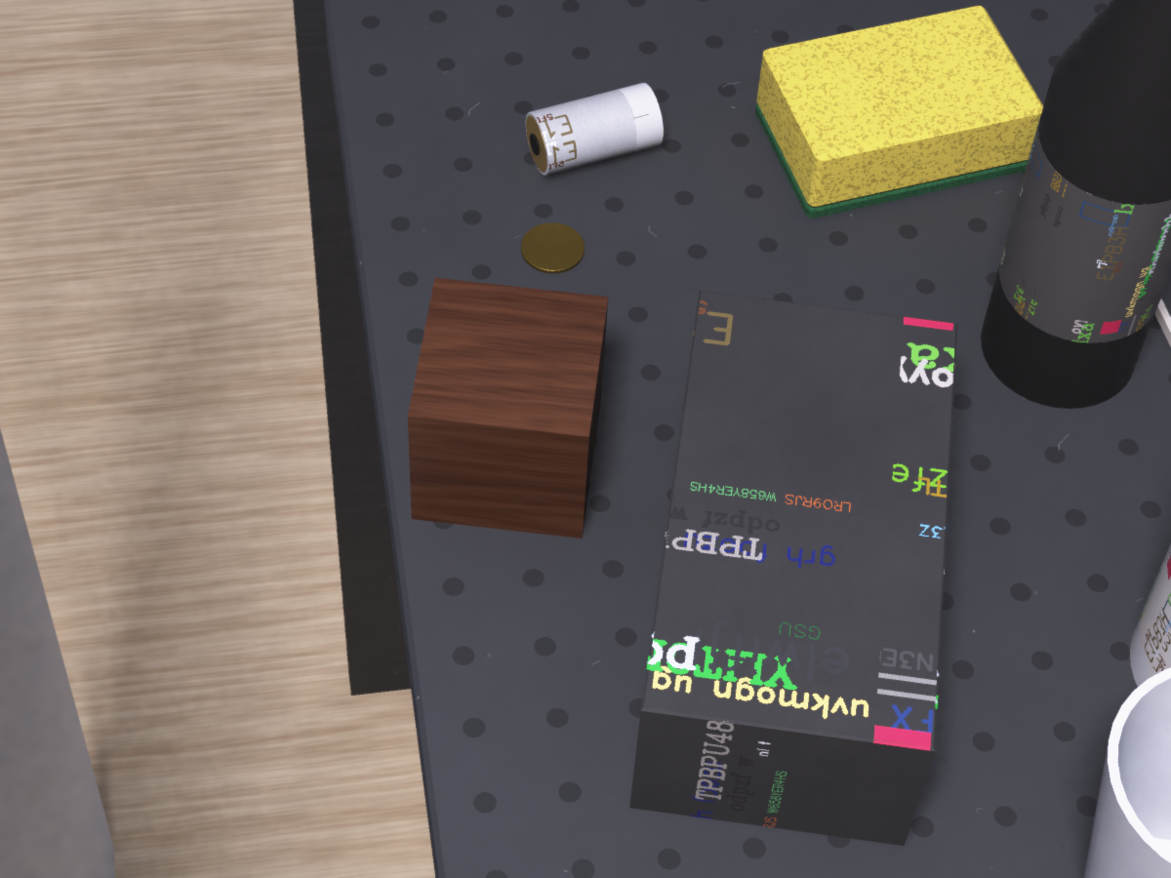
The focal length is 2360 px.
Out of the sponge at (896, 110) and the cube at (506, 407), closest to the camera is the cube.
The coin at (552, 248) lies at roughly 92.7 centimeters from the camera.
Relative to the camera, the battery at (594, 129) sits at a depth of 93.8 centimeters.
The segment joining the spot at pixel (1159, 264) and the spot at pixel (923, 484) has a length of 12.7 centimeters.
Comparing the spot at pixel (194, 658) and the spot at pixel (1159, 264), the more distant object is the spot at pixel (194, 658).
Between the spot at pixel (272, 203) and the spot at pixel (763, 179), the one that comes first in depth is the spot at pixel (763, 179).
